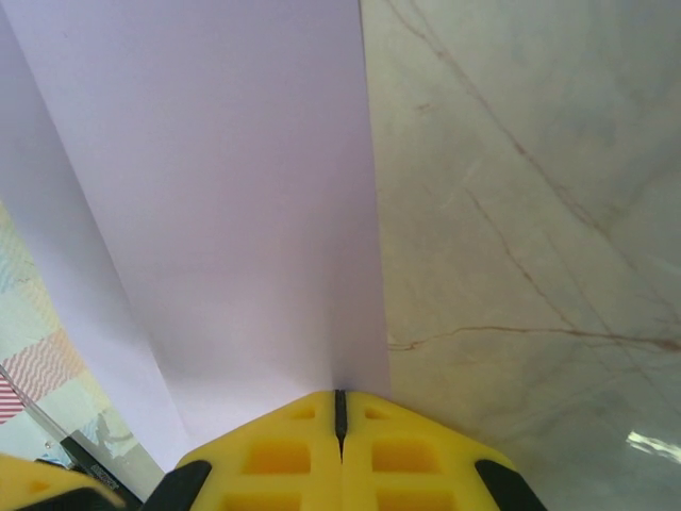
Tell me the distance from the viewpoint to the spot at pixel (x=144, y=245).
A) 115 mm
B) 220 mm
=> A) 115 mm
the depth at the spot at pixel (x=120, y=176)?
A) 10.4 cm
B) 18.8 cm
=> A) 10.4 cm
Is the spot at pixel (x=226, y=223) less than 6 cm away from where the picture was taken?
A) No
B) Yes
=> A) No
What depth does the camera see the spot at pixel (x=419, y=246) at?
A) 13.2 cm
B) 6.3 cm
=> B) 6.3 cm
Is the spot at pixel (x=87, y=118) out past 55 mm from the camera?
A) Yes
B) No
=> A) Yes
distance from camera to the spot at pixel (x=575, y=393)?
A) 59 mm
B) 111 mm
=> A) 59 mm
